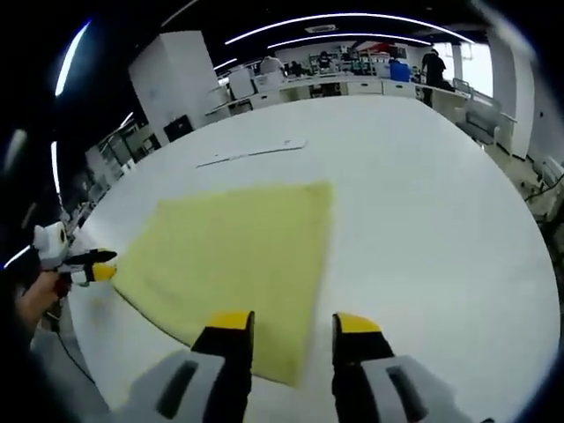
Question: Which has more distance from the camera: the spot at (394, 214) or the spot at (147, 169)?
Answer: spot at (147, 169)

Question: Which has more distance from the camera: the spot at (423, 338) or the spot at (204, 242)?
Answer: spot at (204, 242)

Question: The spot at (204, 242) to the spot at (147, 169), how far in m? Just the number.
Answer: 0.867

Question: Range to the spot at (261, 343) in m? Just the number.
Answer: 0.125

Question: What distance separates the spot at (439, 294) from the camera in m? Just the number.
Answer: 0.110

